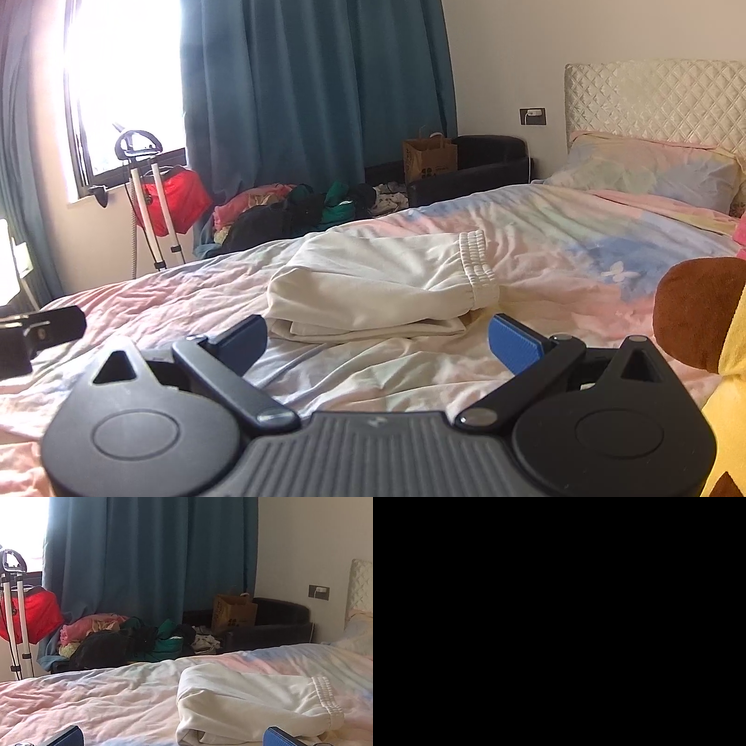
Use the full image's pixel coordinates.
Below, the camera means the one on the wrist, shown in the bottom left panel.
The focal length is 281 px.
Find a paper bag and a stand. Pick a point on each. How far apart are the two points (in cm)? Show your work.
Paper bag: at (232, 610), depth: about 183.3 cm
Stand: at (22, 613), depth: about 126.5 cm
Offset across the image: about 116.9 cm
Depth offset = 183.3 - 126.5 = 56.8 cm
Distance = sqrt(offset across the image^2 + depth offset^2) = sqrt(116.9^2 + 56.8^2) = 130.0 cm
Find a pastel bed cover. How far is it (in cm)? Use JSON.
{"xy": [60, 711], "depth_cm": 61.3}
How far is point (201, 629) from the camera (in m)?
1.95
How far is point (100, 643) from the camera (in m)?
1.28
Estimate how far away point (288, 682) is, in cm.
61.7
